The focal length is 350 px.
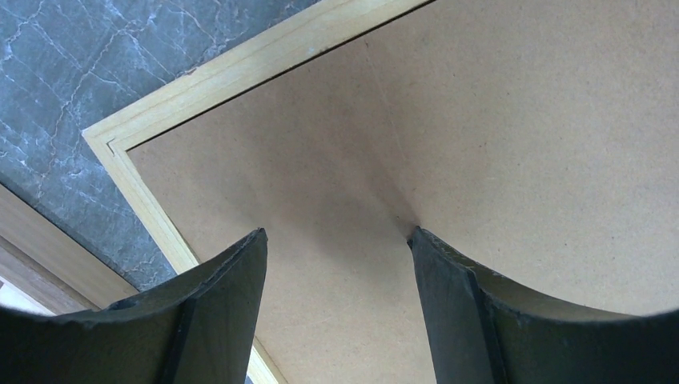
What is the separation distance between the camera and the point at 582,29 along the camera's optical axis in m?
0.111

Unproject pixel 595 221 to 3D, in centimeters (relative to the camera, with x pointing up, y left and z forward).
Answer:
(-1.1, -10.1, 13.9)

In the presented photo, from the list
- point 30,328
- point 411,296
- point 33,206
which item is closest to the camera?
point 30,328

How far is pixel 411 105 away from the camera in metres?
0.129

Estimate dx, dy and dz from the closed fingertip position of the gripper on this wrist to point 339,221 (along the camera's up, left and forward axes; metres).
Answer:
(0.006, 0.001, 0.005)

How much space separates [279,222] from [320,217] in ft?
0.064

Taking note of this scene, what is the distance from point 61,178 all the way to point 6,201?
0.032m

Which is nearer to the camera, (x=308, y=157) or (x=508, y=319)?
(x=508, y=319)

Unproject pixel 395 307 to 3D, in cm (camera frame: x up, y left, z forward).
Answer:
(-5.7, -2.5, 17.3)

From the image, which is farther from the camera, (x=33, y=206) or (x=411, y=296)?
(x=33, y=206)

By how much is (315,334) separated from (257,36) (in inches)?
5.86

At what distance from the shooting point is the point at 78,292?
17.9cm

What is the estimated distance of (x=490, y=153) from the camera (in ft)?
0.435

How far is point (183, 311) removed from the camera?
71 millimetres

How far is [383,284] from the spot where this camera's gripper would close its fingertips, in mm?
37

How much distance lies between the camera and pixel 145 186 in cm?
15.8

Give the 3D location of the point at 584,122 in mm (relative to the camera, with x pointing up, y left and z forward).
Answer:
(26, -85, 123)

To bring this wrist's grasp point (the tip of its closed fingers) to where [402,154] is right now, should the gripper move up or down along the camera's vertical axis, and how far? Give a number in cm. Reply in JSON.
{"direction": "up", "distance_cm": 3.4}

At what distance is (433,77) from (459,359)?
92mm

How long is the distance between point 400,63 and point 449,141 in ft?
0.113

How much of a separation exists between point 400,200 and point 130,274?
0.534ft

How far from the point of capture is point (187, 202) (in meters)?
0.159

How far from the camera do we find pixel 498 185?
138 millimetres

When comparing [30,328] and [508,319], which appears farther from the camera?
[508,319]

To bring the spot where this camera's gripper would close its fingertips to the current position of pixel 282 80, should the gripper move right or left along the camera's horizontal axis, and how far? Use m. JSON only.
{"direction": "left", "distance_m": 0.022}

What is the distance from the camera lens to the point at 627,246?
0.468 ft

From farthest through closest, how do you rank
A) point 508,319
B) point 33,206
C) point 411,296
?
point 33,206 → point 411,296 → point 508,319
